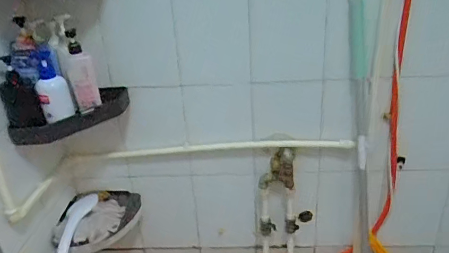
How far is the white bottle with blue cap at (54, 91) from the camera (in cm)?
92.8
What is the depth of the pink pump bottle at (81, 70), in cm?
95.4
